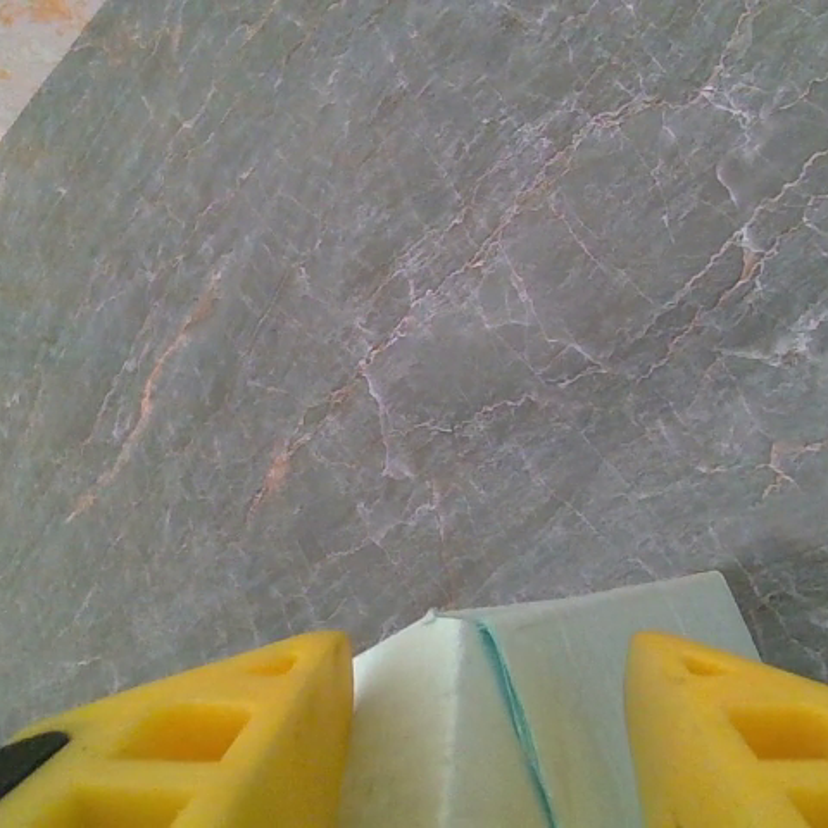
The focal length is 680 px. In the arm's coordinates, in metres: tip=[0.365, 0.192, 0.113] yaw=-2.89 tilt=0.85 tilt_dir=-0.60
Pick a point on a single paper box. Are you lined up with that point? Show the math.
Single paper box: at (595, 630)
Where the gripper would land if it went straight down: (571, 638)
Offset right in the image ≈ -0.002 m
Offset up in the image ≈ 0.000 m
Image right, in the arm's axes = (cos(yaw), sin(yaw)) = (cos(-2.89), sin(-2.89)) = (-0.969, -0.249)
Image up, in the arm's axes = (-sin(yaw), cos(yaw)) = (0.249, -0.969)
Move = offset right × image right + offset up × image up = -0.002 × (-0.969, -0.249) + 0.000 × (0.249, -0.969) = (0.002, 0.000) m
New position = tip + move = (0.365, 0.192) + (0.002, 0.000) = (0.367, 0.192) m
Length of the move = √(0.002² + 0.000²) = 0.002 m
Lined up (within 0.02 m)? 0.002 < 0.02, so yes
